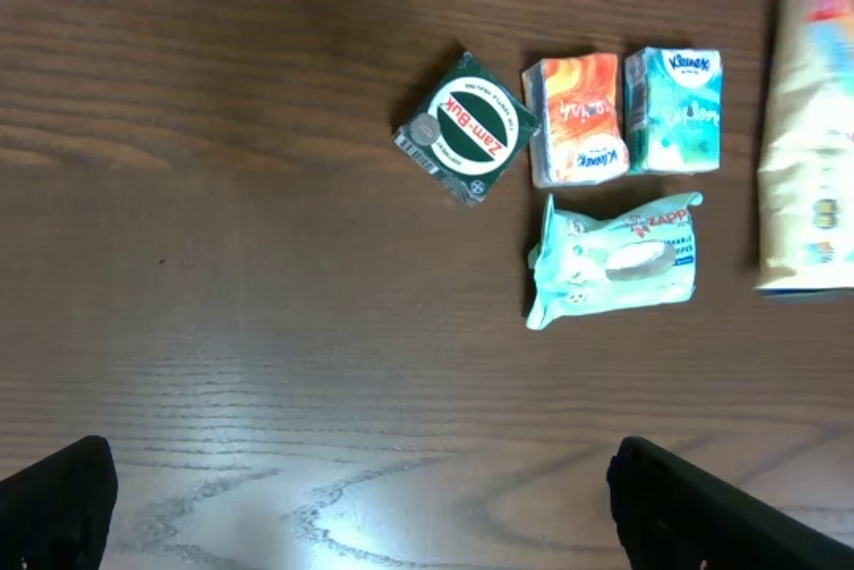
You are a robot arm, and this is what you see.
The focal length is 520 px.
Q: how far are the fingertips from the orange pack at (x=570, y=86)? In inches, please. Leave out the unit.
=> 11.0
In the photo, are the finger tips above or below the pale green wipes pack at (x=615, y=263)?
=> below
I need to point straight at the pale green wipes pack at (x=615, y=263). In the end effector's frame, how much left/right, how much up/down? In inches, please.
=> right by 6.0 and down by 1.9
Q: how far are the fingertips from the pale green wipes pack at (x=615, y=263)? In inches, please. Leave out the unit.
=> 10.3
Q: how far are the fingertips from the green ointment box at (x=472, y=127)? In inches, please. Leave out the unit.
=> 9.6
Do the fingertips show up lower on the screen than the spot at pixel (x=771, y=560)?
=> no
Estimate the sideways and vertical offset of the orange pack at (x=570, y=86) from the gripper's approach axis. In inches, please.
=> right by 4.9 and up by 1.8
